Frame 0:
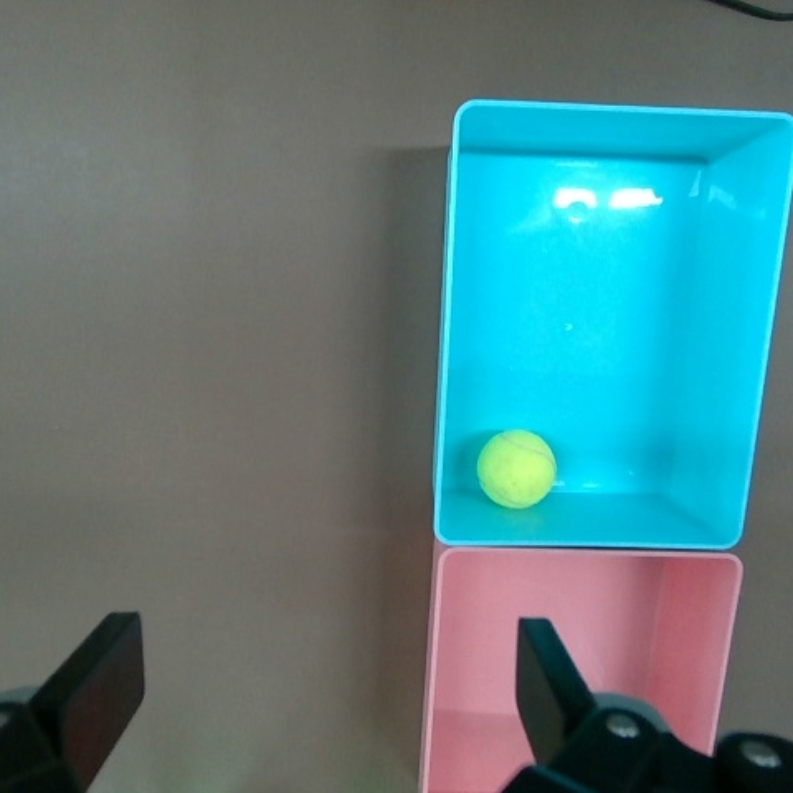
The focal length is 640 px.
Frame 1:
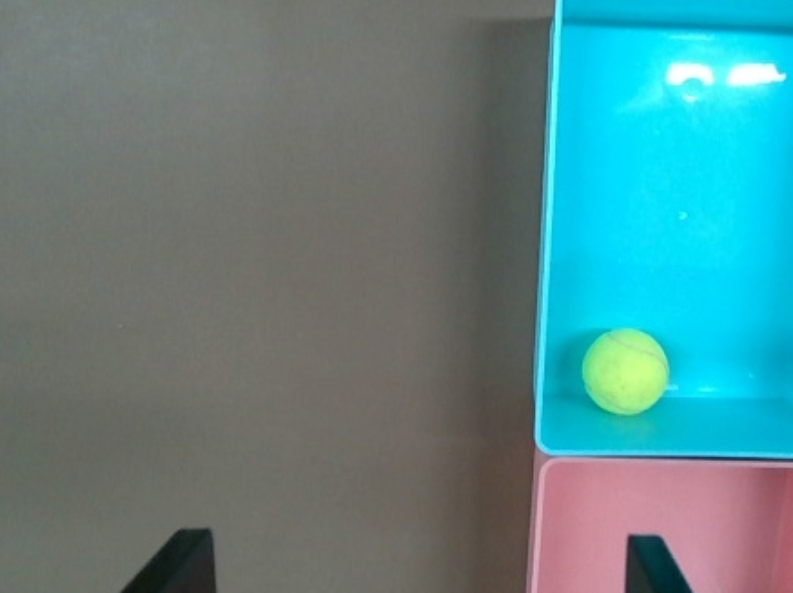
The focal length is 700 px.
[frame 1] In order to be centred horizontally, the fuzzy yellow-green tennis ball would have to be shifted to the left.
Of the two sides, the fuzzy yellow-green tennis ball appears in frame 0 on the right.
